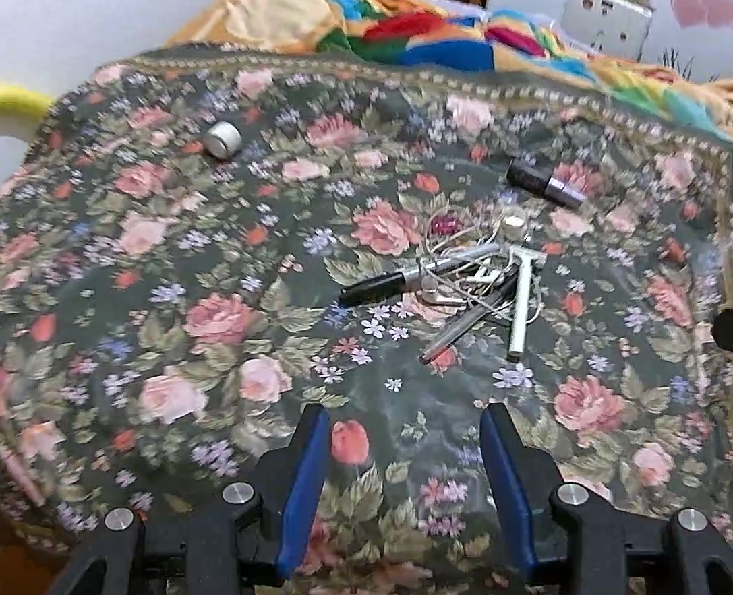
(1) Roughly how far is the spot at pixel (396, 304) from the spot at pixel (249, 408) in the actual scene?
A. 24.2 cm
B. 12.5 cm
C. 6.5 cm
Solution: B
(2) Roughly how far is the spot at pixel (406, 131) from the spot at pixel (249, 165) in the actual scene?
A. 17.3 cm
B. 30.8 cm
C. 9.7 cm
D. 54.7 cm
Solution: A
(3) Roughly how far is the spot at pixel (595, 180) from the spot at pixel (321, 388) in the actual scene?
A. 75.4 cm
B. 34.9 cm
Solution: B
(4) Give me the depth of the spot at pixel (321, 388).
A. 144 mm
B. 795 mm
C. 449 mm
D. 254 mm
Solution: D
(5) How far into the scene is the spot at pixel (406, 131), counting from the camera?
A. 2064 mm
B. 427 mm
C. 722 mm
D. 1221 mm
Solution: B
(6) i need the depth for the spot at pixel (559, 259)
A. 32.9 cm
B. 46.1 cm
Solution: A
